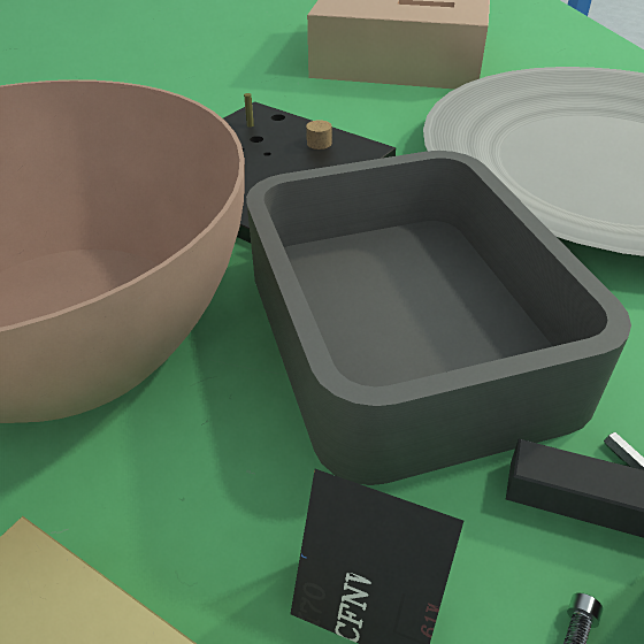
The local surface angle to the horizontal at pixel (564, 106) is 18°.
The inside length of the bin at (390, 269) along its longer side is 13.6cm.
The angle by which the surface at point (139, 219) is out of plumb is 33°.
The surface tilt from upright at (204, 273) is 12°.
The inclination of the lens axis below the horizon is 43°.
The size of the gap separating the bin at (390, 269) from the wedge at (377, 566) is 3.0cm.
